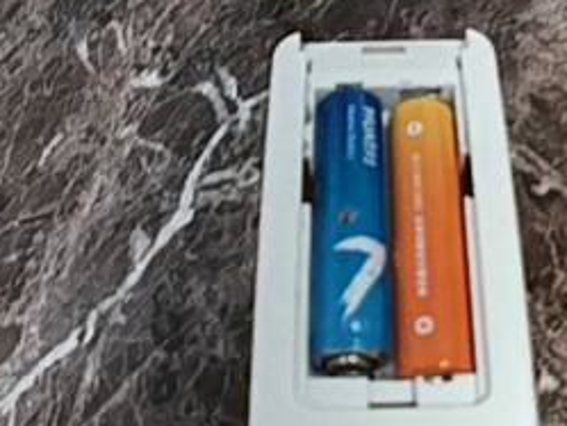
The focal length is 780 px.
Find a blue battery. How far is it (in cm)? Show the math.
Position in the image: (349, 260)
Edge pixels: (313, 231), (388, 231)
Size in pixels = 388 − 313 = 75 px
Physical size ≈ 1.0 cm
Depth = focal length × physical size ÷ size in pixels = 780 × 1.0 ÷ 75 = 10.4 cm
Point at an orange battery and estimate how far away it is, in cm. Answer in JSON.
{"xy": [431, 260], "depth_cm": 10.2}
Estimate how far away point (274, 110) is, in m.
0.118
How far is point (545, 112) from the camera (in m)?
0.244
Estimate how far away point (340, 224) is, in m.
0.106
